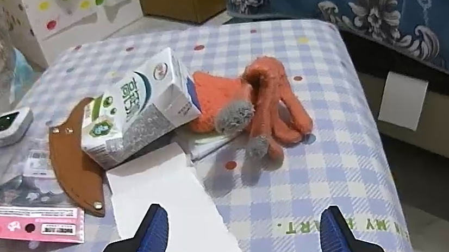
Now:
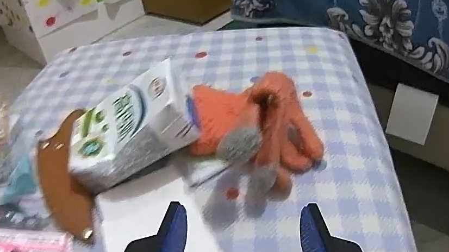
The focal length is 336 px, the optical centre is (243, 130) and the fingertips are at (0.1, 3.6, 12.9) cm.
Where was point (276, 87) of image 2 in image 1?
[266, 68]
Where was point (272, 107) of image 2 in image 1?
[263, 86]
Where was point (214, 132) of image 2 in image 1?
[212, 111]
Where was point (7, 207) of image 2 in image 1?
[22, 187]
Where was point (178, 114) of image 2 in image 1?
[180, 93]
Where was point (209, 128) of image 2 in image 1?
[207, 109]
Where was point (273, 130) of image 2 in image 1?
[264, 106]
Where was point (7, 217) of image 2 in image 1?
[22, 196]
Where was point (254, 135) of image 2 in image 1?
[246, 107]
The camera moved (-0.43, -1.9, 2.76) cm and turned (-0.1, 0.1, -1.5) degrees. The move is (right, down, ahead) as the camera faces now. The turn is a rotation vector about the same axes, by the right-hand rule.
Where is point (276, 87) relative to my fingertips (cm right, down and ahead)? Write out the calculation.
In image 1: (266, 68)
Lens distortion: small
With the camera's turn undone = (266, 68) rotated by (0.1, -0.1, 1.5) degrees = (267, 68)
Parallax in y = 68 - 87 = -19 px
Pixels from centre = 68 - 130 = -62 px
Depth = (focal length · move down - pixels from centre · move ahead) / parallax = (336 · (-1.9) - (-62) · 2.76) / (-19) = (-638.4 - (-171.12)) / (-19) = -467.28 / (-19) = 24.6 cm
Right of the camera = (x - centre x) · depth / focal length = (276 - 243) · 24.6 / 336 = 2.4 cm
Down from the camera = (y - centre y) · depth / focal length = (87 - 130) · 24.6 / 336 = -3.1 cm
From the fingertips = (right, down, depth) - fingertips = (2.4, -3.1, 24.6) - (0.1, 3.6, 12.9) = (2.3, -6.7, 11.7) cm
If I closed now, would that point be between the fingertips? no
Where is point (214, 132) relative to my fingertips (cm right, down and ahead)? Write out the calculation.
In image 1: (212, 111)
Lens distortion: small
With the camera's turn undone = (212, 111) rotated by (0.1, -0.1, 1.5) degrees = (212, 110)
Parallax in y = 110 - 132 = -22 px
Pixels from centre = 110 - 130 = -20 px
Depth = (focal length · move down - pixels from centre · move ahead) / parallax = (336 · (-1.9) - (-20) · 2.76) / (-22) = (-638.4 - (-55.2)) / (-22) = -583.2 / (-22) = 26.5 cm
Right of the camera = (x - centre x) · depth / focal length = (214 - 243) · 26.5 / 336 = -2.3 cm
Down from the camera = (y - centre y) · depth / focal length = (132 - 130) · 26.5 / 336 = 0.2 cm
From the fingertips = (right, down, depth) - fingertips = (-2.3, 0.2, 26.5) - (0.1, 3.6, 12.9) = (-2.4, -3.4, 13.6) cm
If I closed now, would that point be between the fingertips? no
